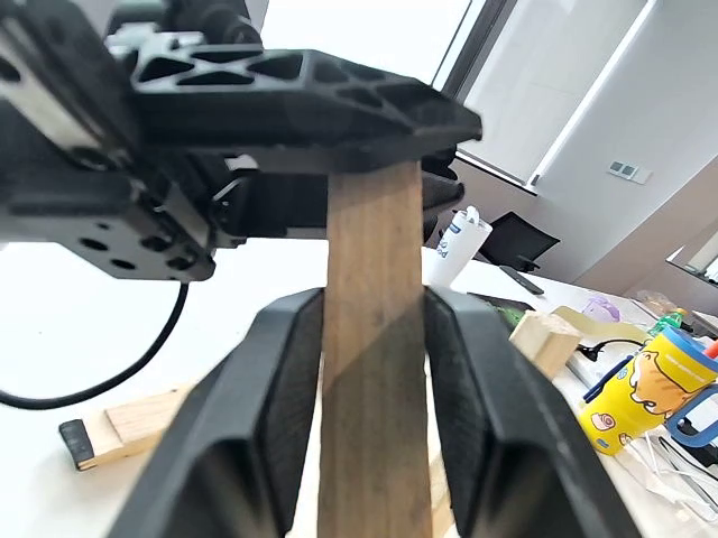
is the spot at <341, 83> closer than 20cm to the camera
Yes
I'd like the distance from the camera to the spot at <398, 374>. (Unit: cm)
I'd say 9.3cm.
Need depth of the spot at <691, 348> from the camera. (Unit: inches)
17.6in, roughly.
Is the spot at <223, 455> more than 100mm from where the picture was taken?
No
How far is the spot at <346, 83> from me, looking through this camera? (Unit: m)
0.086m from the camera.
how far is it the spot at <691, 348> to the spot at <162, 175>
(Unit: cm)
Roughly 61.2cm in a straight line.
